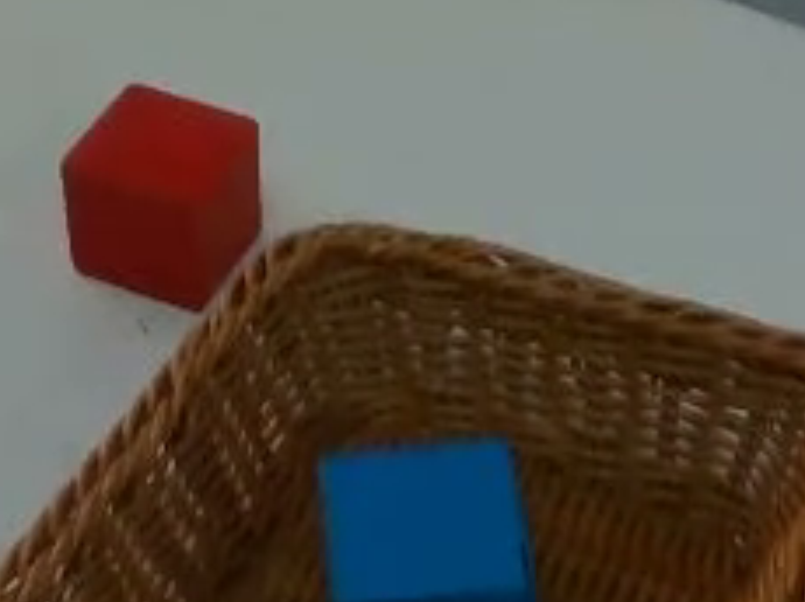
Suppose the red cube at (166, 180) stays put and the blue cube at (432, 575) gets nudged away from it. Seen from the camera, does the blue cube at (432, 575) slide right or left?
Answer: Right.
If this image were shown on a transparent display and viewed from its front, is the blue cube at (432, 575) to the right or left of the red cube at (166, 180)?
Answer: Right.
